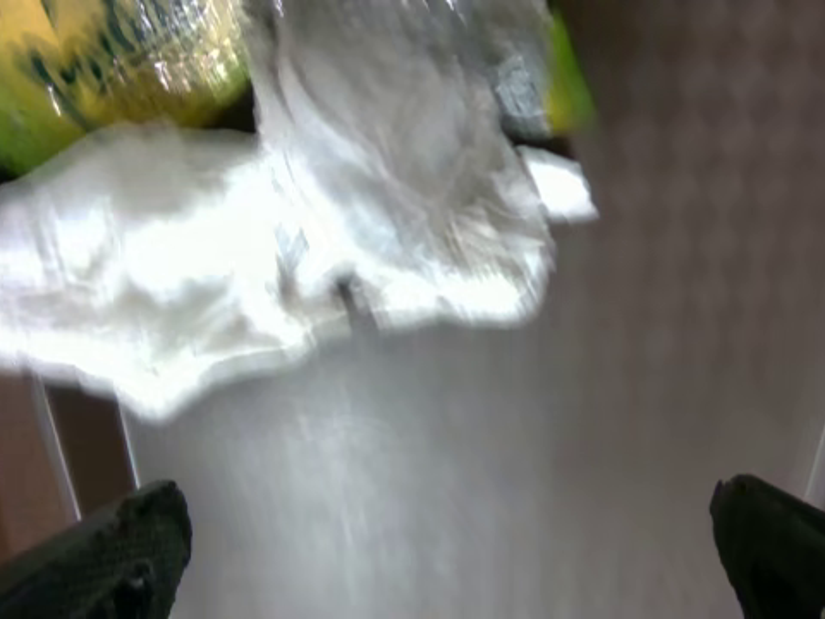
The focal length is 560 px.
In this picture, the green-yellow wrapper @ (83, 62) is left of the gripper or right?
left
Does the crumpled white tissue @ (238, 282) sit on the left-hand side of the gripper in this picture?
yes
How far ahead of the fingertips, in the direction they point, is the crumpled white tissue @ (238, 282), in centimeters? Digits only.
6.1
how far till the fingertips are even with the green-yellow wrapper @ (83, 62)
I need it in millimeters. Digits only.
55
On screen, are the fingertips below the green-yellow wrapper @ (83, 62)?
yes
